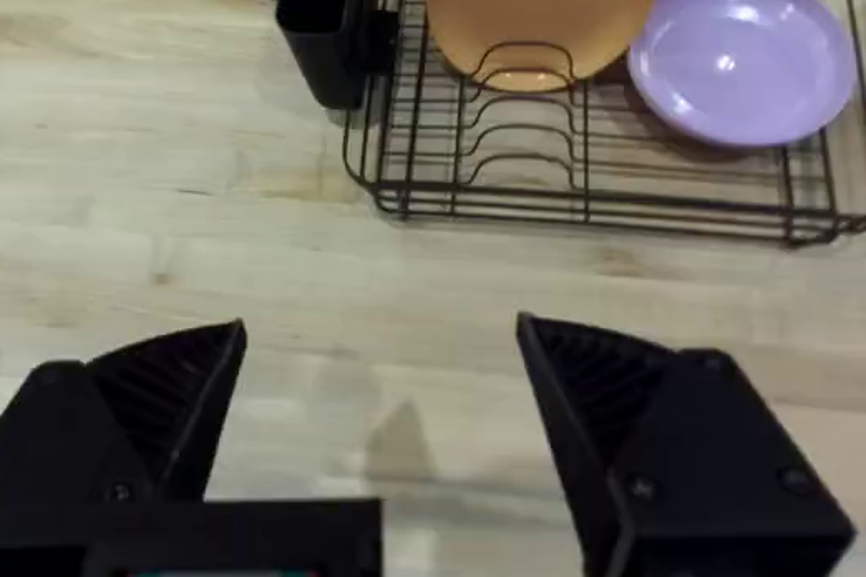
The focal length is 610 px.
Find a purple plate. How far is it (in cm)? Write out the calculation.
Location: (742, 52)
Edge pixels: (629, 64), (855, 64)
Size in the image = 855 - 629 = 226 px
Real size ≈ 17.7 cm
Depth = focal length × real size / size in the image = 610 × 17.7 / 226 = 47.8 cm
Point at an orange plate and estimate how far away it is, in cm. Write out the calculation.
Location: (584, 17)
Edge pixels: (433, 37), (634, 37)
Size in the image = 634 - 433 = 201 px
Real size ≈ 16.5 cm
Depth = focal length × real size / size in the image = 610 × 16.5 / 201 = 50.1 cm
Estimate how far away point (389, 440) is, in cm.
47.2
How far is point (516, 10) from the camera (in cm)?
50.6
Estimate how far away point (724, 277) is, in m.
0.490
